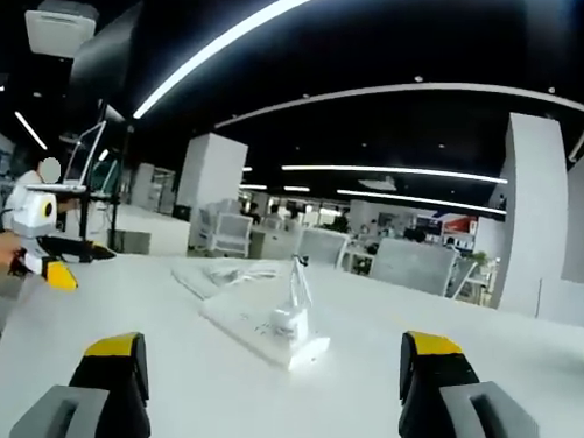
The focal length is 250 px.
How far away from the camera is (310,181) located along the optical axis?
16.496 feet

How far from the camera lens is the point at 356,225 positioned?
465.1 centimetres

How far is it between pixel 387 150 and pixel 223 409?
446.8 cm

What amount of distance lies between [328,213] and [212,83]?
319.1cm

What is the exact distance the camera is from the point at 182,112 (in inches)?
162.18

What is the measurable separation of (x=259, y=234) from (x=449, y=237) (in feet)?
10.760

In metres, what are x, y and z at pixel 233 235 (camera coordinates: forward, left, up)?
(3.186, 0.766, -0.220)

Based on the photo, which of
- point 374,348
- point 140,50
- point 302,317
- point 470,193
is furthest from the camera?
point 470,193

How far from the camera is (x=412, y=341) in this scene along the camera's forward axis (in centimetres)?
9.1

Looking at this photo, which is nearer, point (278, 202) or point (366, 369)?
point (366, 369)

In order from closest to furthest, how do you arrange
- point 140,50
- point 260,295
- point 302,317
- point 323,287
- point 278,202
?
point 302,317 → point 260,295 → point 323,287 → point 140,50 → point 278,202

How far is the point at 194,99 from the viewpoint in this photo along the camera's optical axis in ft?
11.985

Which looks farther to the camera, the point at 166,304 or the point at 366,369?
the point at 166,304

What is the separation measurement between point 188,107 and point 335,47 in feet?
9.793

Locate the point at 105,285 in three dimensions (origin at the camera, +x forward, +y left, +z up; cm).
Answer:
(35.7, 35.1, -12.4)

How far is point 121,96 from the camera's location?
3331 millimetres

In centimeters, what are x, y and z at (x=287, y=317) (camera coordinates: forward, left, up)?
(27.4, 0.4, -11.6)

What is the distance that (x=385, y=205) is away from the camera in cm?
450.8

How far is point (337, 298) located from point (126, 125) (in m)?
1.805

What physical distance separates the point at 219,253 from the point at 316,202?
8.055 feet

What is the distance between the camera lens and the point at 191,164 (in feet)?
15.658

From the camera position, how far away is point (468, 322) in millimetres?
543

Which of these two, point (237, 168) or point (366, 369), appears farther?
point (237, 168)
